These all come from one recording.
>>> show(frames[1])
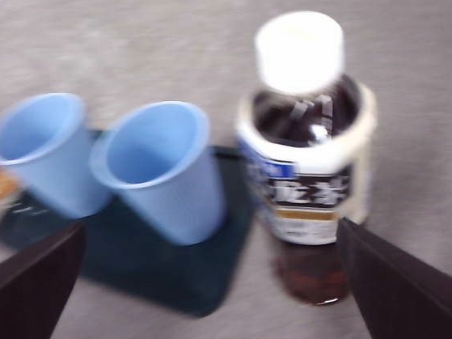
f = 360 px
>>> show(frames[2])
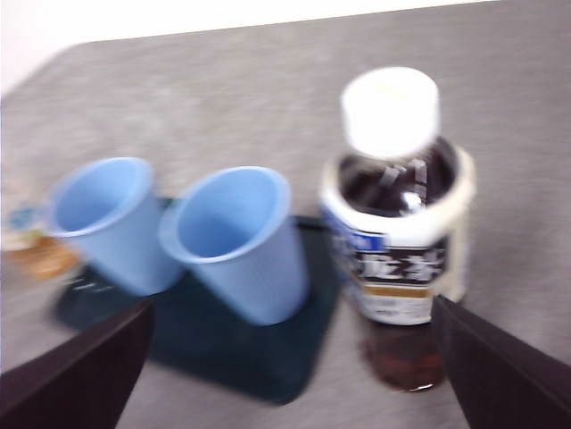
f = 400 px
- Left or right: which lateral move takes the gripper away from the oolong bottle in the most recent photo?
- Left
